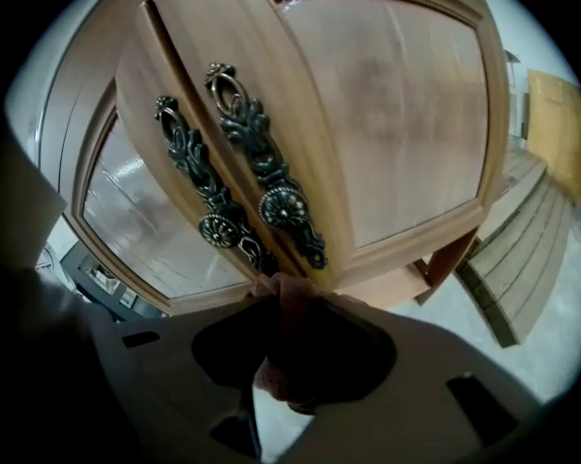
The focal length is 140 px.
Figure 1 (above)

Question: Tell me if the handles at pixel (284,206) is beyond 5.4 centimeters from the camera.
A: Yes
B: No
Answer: A

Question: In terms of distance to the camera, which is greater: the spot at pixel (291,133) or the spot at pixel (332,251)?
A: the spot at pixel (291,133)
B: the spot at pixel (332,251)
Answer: B

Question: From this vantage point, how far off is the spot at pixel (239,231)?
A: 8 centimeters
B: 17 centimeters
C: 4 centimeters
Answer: A

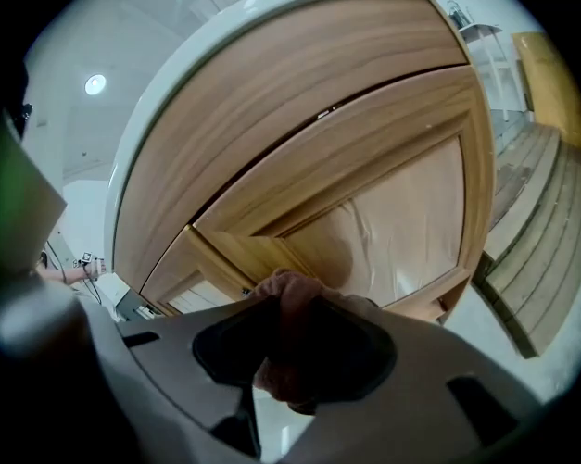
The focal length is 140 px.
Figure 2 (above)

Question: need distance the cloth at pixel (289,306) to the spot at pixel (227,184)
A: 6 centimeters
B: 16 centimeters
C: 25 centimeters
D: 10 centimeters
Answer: D

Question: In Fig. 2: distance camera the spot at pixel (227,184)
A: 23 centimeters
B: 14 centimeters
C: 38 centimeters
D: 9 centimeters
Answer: D

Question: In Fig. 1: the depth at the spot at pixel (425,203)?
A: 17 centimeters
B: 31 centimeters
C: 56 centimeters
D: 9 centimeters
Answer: D

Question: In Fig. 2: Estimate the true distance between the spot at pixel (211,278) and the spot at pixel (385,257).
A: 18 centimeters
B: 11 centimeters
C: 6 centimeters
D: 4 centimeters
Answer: A

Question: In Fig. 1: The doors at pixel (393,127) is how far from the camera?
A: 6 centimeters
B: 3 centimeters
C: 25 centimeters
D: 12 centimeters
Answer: A

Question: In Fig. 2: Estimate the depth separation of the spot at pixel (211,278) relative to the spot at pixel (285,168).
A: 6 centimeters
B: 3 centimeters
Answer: A

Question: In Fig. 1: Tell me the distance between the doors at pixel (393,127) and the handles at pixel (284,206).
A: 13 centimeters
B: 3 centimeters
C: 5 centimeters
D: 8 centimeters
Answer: D

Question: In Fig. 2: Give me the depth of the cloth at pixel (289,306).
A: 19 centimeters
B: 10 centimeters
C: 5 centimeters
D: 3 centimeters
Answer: B

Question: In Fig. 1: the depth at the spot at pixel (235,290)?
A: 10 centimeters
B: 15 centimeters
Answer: B

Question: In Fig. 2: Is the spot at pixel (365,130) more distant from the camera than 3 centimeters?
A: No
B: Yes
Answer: B

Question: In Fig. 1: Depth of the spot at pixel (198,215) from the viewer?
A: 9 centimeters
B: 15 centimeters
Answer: A

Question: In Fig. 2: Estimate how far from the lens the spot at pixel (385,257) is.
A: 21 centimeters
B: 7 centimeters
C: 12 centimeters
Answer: C

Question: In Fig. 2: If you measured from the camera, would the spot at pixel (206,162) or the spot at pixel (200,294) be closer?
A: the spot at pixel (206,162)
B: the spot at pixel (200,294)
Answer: A

